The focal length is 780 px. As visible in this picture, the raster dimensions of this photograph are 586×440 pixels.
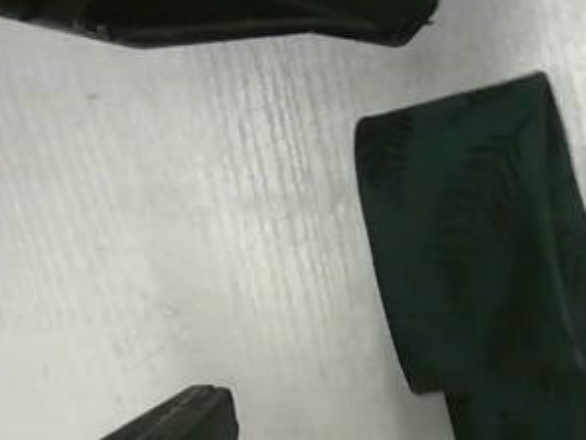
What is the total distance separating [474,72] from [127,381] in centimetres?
13.9

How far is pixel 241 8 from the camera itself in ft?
0.39

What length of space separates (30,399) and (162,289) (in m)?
0.06

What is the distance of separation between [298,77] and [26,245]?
0.10 meters

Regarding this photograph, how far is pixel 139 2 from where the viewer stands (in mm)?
102

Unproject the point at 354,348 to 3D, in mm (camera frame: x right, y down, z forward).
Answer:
(18, 38, 225)

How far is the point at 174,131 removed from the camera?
23.4 cm

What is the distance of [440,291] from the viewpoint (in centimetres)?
20.9

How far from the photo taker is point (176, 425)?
11.9 centimetres

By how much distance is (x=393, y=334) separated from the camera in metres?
0.21

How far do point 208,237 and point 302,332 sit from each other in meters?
0.04

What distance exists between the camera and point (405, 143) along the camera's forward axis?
207 millimetres

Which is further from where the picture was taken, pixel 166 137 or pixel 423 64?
pixel 166 137

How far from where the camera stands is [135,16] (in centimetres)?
10.1

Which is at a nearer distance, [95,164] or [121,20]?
[121,20]

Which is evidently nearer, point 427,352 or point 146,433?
point 146,433

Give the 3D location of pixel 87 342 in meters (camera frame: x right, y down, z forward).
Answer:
(-0.062, 0.038, 0.248)
